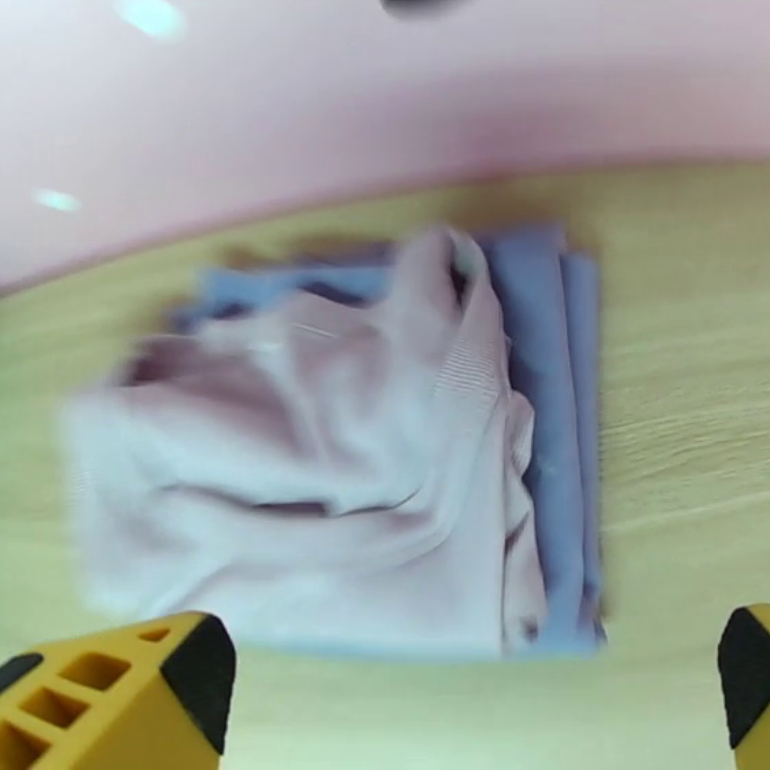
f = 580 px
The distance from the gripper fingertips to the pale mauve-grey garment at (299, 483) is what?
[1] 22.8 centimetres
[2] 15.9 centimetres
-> [2] 15.9 centimetres
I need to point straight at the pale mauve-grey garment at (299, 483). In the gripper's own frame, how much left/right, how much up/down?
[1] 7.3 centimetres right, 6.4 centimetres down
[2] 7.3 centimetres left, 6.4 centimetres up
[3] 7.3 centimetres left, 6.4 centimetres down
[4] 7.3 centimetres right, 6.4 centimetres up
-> [3] 7.3 centimetres left, 6.4 centimetres down
